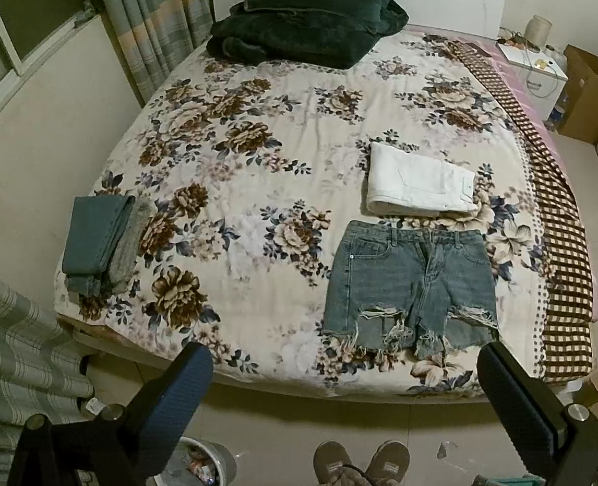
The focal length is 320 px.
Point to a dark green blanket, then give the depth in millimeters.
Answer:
(305, 21), 1209 millimeters

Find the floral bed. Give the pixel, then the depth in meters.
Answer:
[247, 167], 0.981 meters

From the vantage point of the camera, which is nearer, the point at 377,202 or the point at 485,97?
the point at 377,202

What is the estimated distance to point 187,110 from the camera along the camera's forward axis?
1.18 metres

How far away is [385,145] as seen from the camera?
3.002 ft

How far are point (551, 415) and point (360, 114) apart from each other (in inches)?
44.58

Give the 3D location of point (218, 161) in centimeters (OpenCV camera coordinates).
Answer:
(-26.9, -26.7, 101.1)

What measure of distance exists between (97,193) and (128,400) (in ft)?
2.73

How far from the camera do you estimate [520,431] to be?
0.237 ft

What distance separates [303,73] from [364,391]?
1219mm

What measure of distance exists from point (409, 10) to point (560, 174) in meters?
1.33

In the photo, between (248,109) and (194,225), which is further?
(248,109)

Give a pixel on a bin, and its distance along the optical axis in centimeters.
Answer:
[195,475], 80.1 centimeters

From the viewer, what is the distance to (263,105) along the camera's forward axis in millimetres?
1137

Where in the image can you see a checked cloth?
(561, 230)

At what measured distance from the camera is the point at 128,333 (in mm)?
778

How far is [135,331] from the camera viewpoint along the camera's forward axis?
2.555 feet

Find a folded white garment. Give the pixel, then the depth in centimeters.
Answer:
[420,180], 83.5 centimeters

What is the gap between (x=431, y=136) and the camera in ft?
3.19

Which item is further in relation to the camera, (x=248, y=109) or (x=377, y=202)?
(x=248, y=109)

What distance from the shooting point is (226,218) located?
0.90 m

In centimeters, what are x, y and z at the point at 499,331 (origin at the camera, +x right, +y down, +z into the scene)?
(48.9, 22.0, 65.3)
